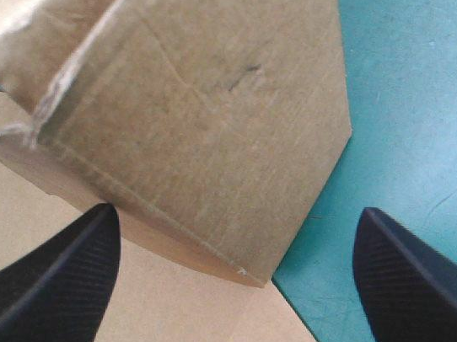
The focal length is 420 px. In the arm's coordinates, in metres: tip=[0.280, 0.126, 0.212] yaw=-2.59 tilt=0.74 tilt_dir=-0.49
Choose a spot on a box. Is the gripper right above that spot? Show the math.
Box: pixel (174, 69)
Where the gripper would land: (329, 237)
Offset right in the image ≈ -0.002 m
Offset up in the image ≈ 0.037 m
Image right, in the arm's axes = (cos(yaw), sin(yaw)) = (cos(-2.59), sin(-2.59)) = (-0.852, -0.524)
Image up, in the arm's axes = (-sin(yaw), cos(yaw)) = (0.524, -0.852)
Move = offset right · image right + offset up · image up = -0.002 · (-0.852, -0.524) + 0.037 · (0.524, -0.852) = (0.021, -0.030) m
New position = tip + move = (0.280, 0.126) + (0.021, -0.030) = (0.301, 0.096) m
Length of the move = √(0.021² + (-0.030)²) = 0.037 m
Lined up (within 0.02 m)? 0.037 ≥ 0.02, so no
